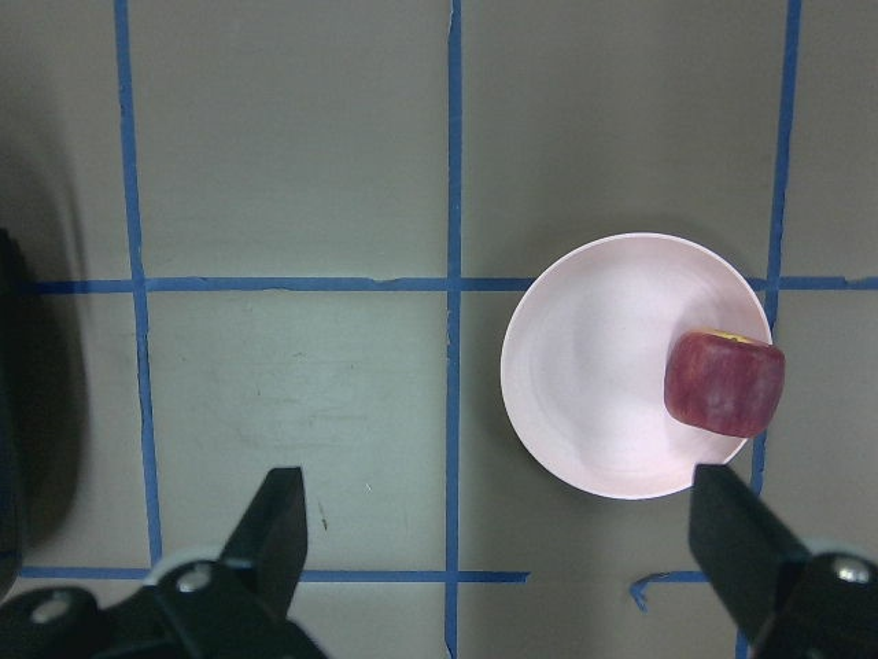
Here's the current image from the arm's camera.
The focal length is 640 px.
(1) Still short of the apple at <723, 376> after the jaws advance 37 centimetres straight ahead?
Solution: No
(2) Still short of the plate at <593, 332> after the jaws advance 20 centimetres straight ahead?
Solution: Yes
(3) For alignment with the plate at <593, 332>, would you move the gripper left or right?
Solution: right
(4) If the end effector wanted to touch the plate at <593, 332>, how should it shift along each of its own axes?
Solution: Right 8.8 centimetres, down 3.2 centimetres, forward 32.3 centimetres
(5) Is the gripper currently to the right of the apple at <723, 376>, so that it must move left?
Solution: No
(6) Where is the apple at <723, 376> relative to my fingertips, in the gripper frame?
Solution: Right 16.0 centimetres, down 4.6 centimetres, forward 25.6 centimetres
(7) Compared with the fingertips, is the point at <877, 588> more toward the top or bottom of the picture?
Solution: Bottom
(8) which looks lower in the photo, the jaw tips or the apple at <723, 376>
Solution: The jaw tips
